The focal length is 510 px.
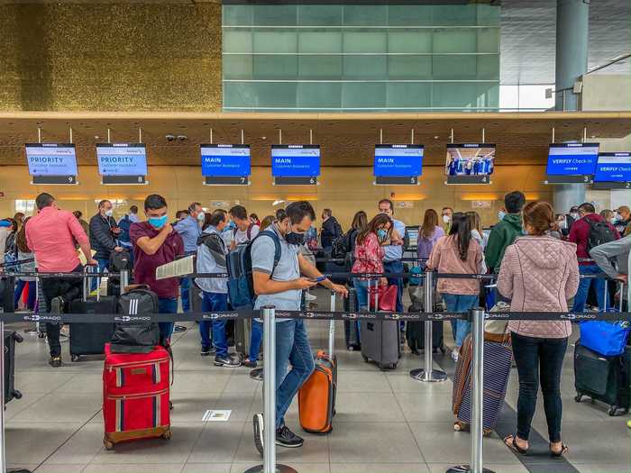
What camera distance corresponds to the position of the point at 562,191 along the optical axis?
1301 centimetres

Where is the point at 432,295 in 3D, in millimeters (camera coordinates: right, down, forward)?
(1264, 644, 5496)

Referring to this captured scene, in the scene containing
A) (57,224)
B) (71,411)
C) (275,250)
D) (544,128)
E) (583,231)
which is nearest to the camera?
(275,250)

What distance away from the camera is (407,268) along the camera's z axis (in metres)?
11.5

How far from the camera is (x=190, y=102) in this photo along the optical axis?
12.0 metres

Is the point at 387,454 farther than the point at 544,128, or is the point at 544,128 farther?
the point at 544,128

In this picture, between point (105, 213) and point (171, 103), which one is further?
point (171, 103)

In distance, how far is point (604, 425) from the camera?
4.14 m

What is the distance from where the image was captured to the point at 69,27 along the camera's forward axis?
470 inches

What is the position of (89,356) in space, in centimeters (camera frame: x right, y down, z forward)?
(-277, 147, 622)

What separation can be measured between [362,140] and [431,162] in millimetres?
4582

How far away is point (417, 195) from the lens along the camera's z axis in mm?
16547

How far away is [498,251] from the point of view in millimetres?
5352

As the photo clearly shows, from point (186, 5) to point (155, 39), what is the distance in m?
1.06

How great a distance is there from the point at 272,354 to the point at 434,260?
304 cm

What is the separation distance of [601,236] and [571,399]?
429 cm

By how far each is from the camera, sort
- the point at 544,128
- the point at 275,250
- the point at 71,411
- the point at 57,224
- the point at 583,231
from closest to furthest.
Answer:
1. the point at 275,250
2. the point at 71,411
3. the point at 57,224
4. the point at 583,231
5. the point at 544,128

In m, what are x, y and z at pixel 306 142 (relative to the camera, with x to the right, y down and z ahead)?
(-0.23, -2.32, 12.55)

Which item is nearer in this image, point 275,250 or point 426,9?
point 275,250

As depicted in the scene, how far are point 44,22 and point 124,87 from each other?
2.45 metres

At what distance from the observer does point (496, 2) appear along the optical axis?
11.2 metres

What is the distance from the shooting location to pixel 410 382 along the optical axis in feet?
17.2

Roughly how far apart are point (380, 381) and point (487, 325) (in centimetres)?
170
